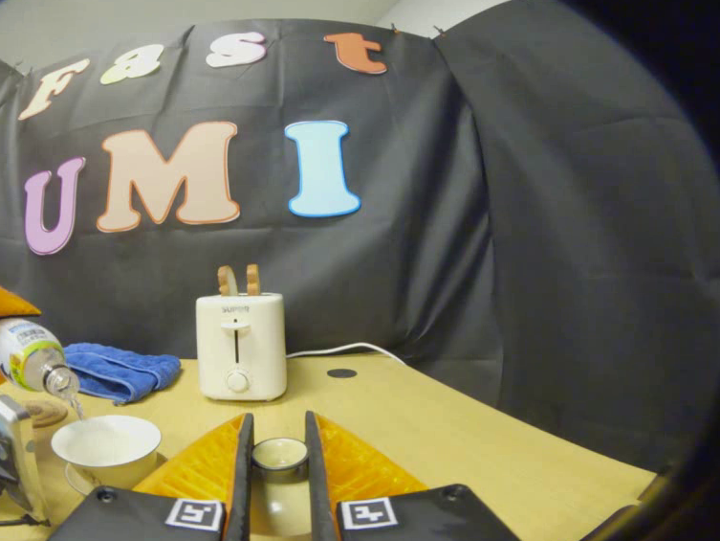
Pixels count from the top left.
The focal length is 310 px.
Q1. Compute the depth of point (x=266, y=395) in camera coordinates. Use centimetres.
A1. 40.3 centimeters

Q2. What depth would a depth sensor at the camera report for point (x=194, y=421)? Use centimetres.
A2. 30.6 centimeters

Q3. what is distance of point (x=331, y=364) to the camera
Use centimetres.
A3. 65.5 centimeters

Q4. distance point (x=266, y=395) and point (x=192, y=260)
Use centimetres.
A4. 45.5 centimeters

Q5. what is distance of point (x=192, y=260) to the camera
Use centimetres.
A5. 67.5 centimeters

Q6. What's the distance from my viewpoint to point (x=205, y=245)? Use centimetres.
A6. 68.8 centimeters

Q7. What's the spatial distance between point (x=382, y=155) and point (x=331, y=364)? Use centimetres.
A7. 61.7 centimeters

